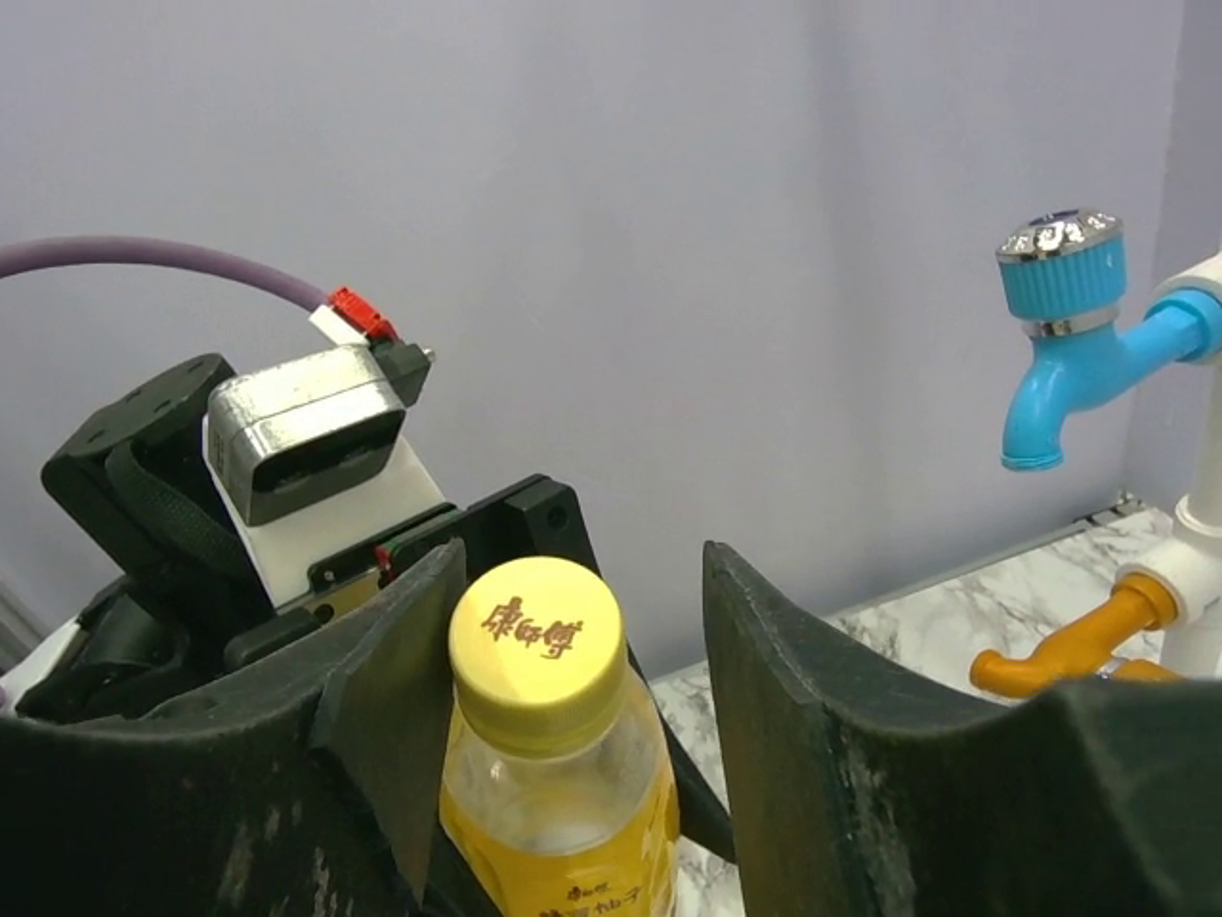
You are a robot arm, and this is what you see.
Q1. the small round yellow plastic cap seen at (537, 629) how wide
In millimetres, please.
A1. Around 28 millimeters across.

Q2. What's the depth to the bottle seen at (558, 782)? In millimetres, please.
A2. Estimated at 133 millimeters.

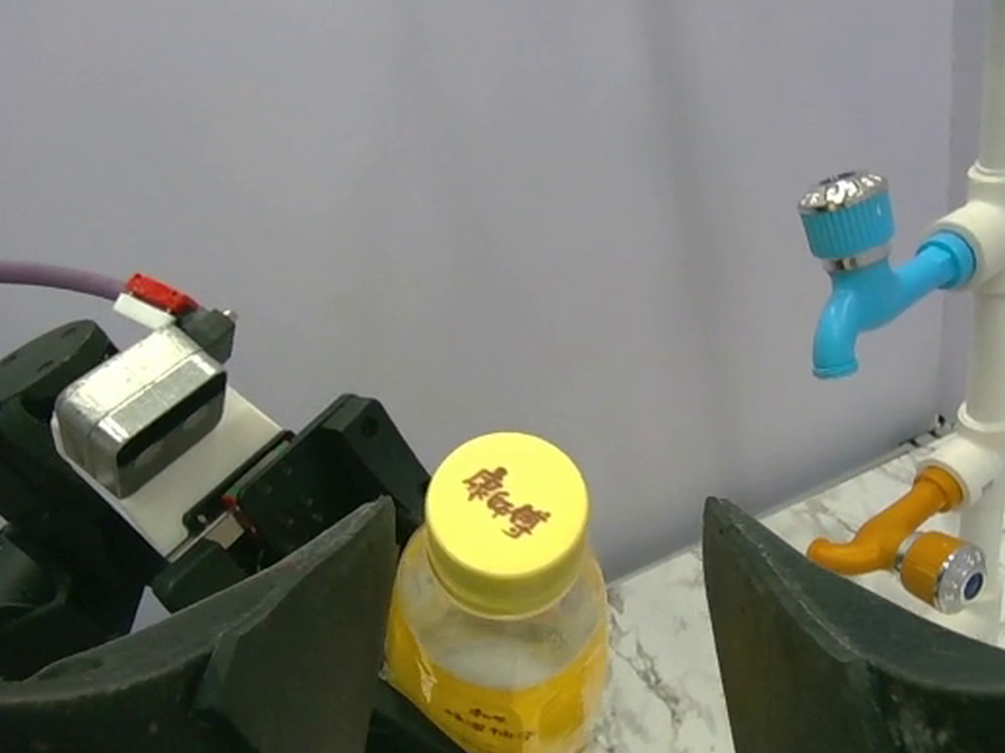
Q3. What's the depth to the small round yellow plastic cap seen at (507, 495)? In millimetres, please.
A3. Estimated at 135 millimeters.

